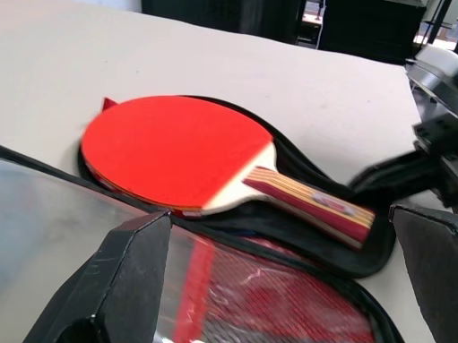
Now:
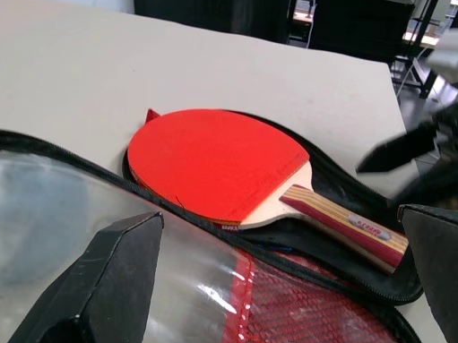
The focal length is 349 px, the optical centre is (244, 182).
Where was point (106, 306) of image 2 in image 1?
on the gripper
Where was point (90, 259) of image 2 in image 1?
on the gripper
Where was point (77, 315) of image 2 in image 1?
on the gripper
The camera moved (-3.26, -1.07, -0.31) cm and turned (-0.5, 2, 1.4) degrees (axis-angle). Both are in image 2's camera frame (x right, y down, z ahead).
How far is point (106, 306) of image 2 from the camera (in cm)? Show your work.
In image 1: it moves with the camera, so can't triangulate
Depth by eye ≈ 6.5 cm
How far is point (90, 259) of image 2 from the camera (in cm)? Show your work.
In image 1: it moves with the camera, so can't triangulate
Depth by eye ≈ 7.0 cm
